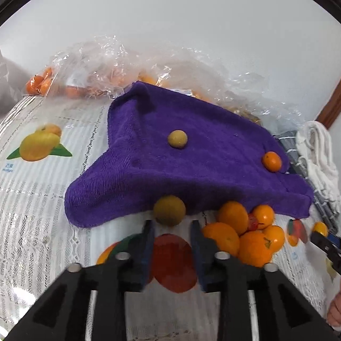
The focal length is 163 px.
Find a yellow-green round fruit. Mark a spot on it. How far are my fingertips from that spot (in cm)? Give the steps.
Where the fingertips would meet: at (171, 225), depth ≈ 13.1 cm
Yellow-green round fruit: at (169, 210), depth ≈ 13.0 cm
Ahead = object depth − fingertip depth = 13.0 − 13.1 = -0.1 cm
Right of the fingertips ≈ -0.2 cm
Down from the fingertips ≈ -1.3 cm
Total distance = √(ahead² + right² + down²) = √((-0.1)² + (-0.2)² + (-1.3)²) = 1.3 cm
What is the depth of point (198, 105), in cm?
28.3
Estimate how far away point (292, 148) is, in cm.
36.1
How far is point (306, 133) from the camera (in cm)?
36.5
